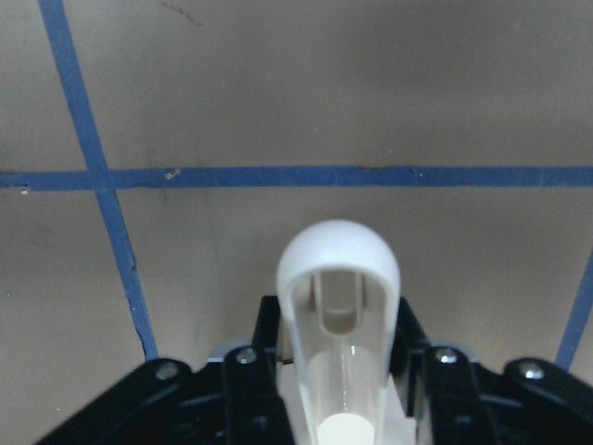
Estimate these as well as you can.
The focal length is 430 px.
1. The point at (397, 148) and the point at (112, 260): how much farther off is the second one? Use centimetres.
From the viewpoint, the point at (112, 260) is farther than the point at (397, 148) by approximately 3.5 centimetres.
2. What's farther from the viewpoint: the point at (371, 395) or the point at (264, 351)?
In this photo, of the point at (371, 395) and the point at (264, 351), the more distant one is the point at (371, 395).
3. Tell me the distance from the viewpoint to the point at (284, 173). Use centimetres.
From where the picture was taken, the point at (284, 173) is about 19.5 centimetres away.
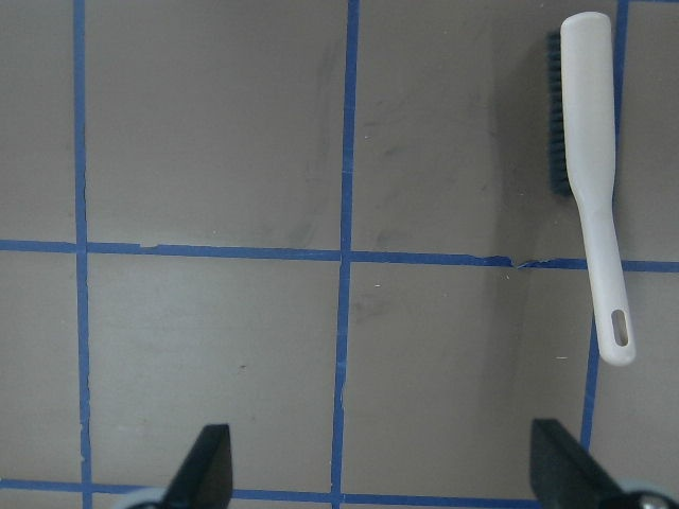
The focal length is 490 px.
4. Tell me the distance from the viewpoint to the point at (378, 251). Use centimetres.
From where the picture was taken, the point at (378, 251) is about 45.5 centimetres away.
